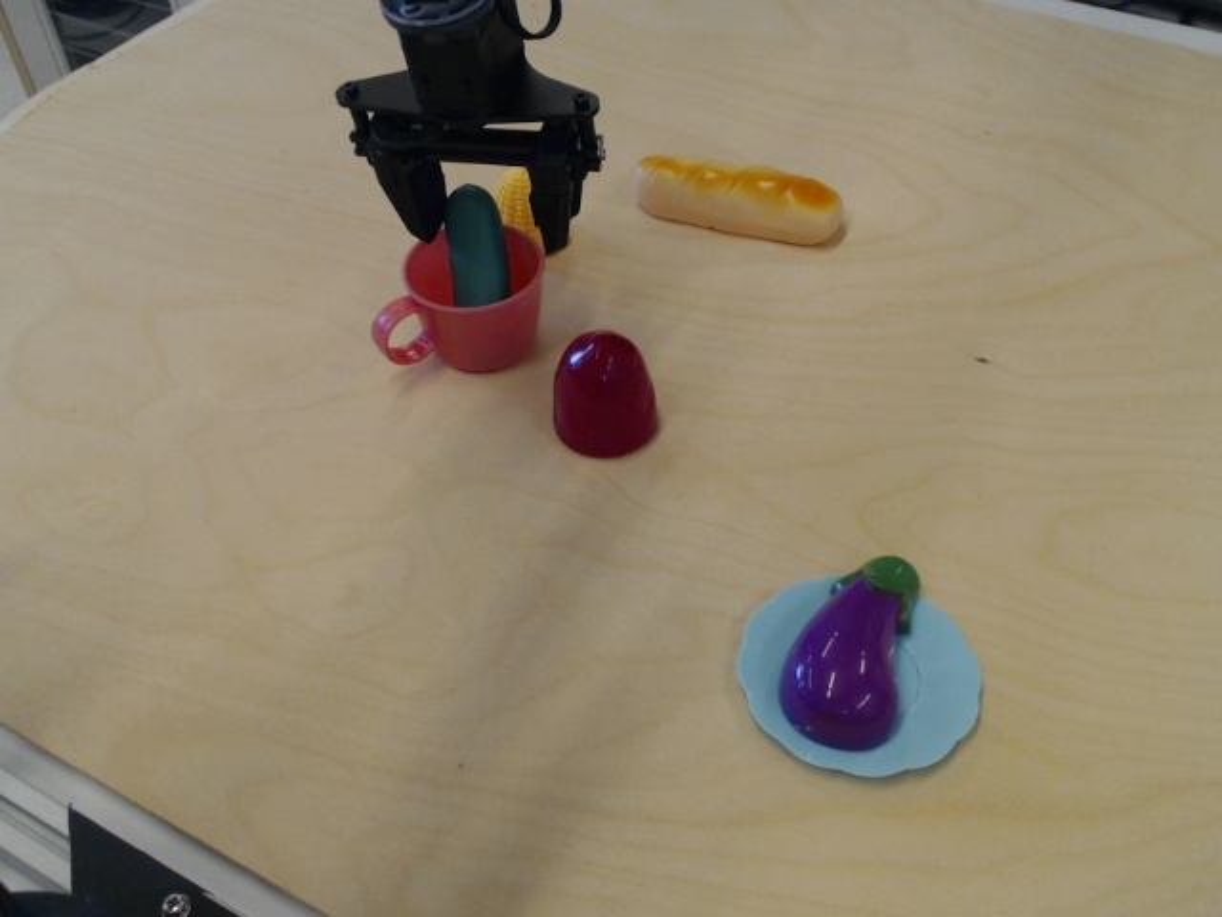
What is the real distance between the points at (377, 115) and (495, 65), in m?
0.06
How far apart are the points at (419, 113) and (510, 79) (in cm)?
3.7
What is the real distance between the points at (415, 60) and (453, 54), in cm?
1.5
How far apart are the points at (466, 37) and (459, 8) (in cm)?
1.1
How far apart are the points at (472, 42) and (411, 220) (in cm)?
9.8
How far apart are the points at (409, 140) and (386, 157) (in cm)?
1.2
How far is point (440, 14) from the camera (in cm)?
39.1
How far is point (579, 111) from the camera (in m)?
0.42
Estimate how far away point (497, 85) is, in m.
0.43
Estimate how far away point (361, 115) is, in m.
0.45
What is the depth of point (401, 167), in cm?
45.3
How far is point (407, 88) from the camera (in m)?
0.44
